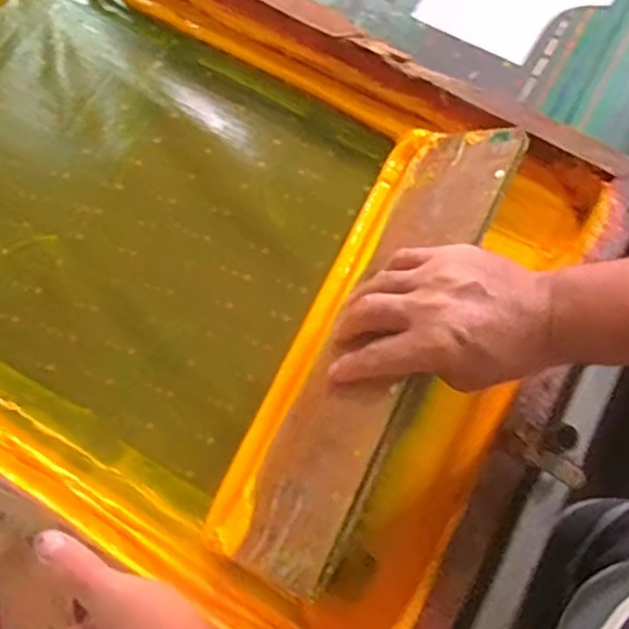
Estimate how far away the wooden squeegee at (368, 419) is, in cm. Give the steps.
Edges: (487, 131), (267, 583)
Physical size ~ 37.8 cm
Size in the image = sqrt((487 - 267)**2 + (583 - 131)**2) = 503 px
Focal length ~ 650 px
Distance from the camera = focal length * physical size / size in the image = 650 * 37.8 / 503 = 48.8 cm
